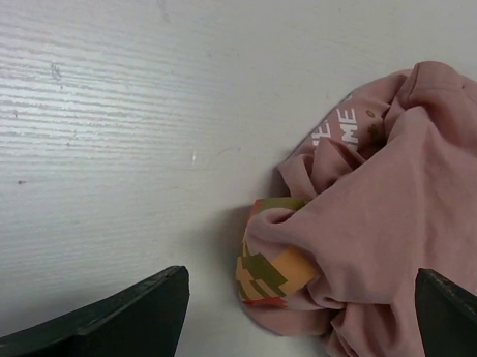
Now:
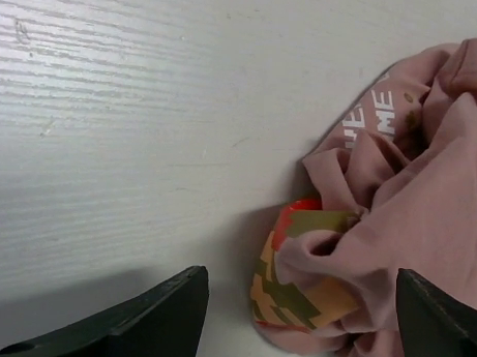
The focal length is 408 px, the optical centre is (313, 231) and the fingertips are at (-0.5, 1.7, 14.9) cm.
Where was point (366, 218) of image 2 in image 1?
[318, 200]
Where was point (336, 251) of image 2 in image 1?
[289, 220]
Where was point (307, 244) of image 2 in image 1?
[267, 216]
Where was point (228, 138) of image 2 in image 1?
[213, 148]
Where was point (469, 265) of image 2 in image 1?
[421, 243]
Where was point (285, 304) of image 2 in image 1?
[258, 276]
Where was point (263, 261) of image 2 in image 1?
[242, 243]
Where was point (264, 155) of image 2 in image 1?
[244, 162]
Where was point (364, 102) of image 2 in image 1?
[330, 118]
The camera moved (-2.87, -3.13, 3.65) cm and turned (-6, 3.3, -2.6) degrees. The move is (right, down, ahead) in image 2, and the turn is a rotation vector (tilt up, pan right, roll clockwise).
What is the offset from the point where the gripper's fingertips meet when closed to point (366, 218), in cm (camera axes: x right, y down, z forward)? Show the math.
In image 1: (318, 200)
Lens distortion: small
Corrected for the turn = (318, 200) rotated by (6, -3.3, 2.6) degrees = (297, 156)
Disparity in x = 297 - 366 = -69 px
Pixels from centre = 297 - 313 = -16 px
Depth = (focal length × move right - pixels from centre × move ahead) / disparity = (408 × (-2.87) - (-16) × 3.65) / (-69) = (-1170.96 - (-58.4)) / (-69) = -1112.56 / (-69) = 16.1 cm
Right of the camera = (x - centre x) × depth / focal length = (366 - 313) × 16.1 / 408 = 2.1 cm
Down from the camera = (y - centre y) × depth / focal length = (218 - 231) × 16.1 / 408 = -0.5 cm
From the fingertips = (right, down, depth) - fingertips = (2.1, -0.5, 16.1) - (-0.5, 1.7, 14.9) = (2.6, -2.2, 1.2) cm
If I closed now, would that point be between the fingertips? no
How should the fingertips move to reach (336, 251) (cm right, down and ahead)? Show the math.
In image 1: (289, 220)
Lens distortion: small
Corrected for the turn = (289, 220) rotated by (6, -3.3, 2.6) degrees = (267, 175)
Disparity in y = 175 - 251 = -76 px
Pixels from centre = 175 - 231 = -56 px
Depth = (focal length × move down - pixels from centre × move ahead) / disparity = (408 × (-3.13) - (-56) × 3.65) / (-76) = (-1277.04 - (-204.4)) / (-76) = -1072.64 / (-76) = 14.1 cm
Right of the camera = (x - centre x) × depth / focal length = (336 - 313) × 14.1 / 408 = 0.8 cm
Down from the camera = (y - centre y) × depth / focal length = (251 - 231) × 14.1 / 408 = 0.7 cm
From the fingertips = (right, down, depth) - fingertips = (0.8, 0.7, 14.1) - (-0.5, 1.7, 14.9) = (1.3, -1.0, -0.8) cm
If I closed now, would that point be between the fingertips? maybe
